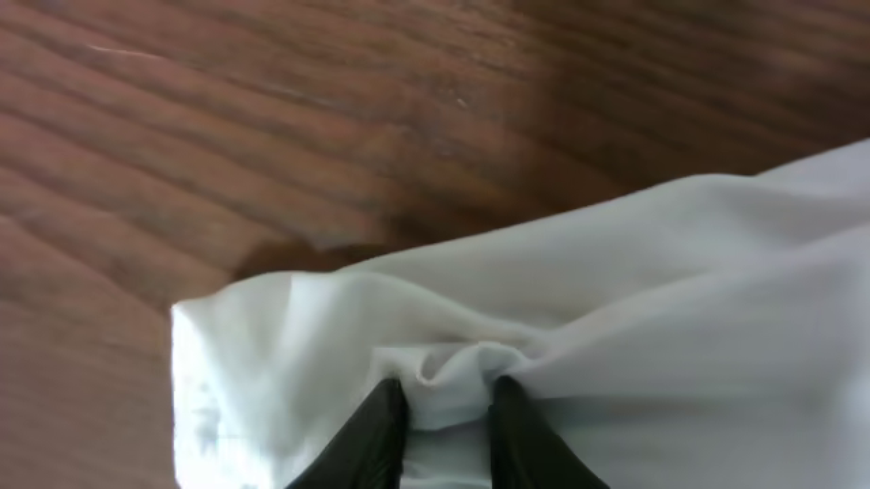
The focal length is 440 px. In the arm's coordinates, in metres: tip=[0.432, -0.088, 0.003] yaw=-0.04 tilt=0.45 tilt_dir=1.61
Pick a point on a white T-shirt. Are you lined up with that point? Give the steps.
White T-shirt: pixel (653, 299)
Where the gripper would land: (434, 396)
Gap right in the image ≈ 0.048 m
Gap up in the image ≈ 0.023 m
Image right, in the arm's axes = (cos(yaw), sin(yaw)) = (cos(-0.04), sin(-0.04)) = (0.999, -0.040)
Image up, in the arm's axes = (-sin(yaw), cos(yaw)) = (0.040, 0.999)
Move = gap right · image right + gap up · image up = 0.048 · (0.999, -0.040) + 0.023 · (0.040, 0.999) = (0.049, 0.021) m
Goal = tip + move = (0.432, -0.088) + (0.049, 0.021) = (0.481, -0.067) m
Length of the move = √(0.049² + 0.021²) = 0.053 m
Lined up (within 0.02 m)? 0.053 ≥ 0.02, so no
